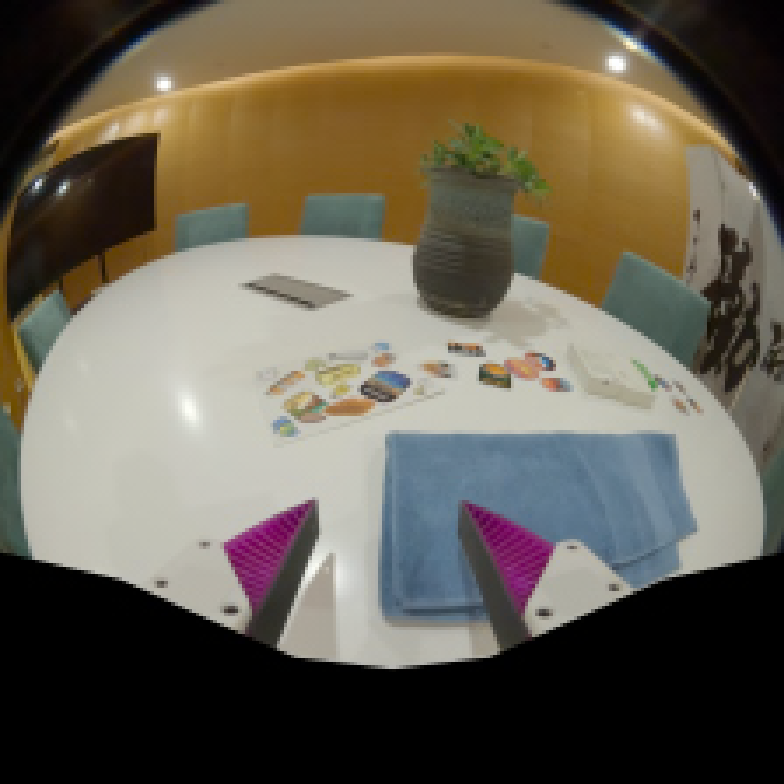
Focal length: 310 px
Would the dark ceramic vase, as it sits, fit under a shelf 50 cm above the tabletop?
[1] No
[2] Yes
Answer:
2
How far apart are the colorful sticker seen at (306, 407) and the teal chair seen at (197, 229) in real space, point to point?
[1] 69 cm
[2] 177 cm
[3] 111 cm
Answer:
2
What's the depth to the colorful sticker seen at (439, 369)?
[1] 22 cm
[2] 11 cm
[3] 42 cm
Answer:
3
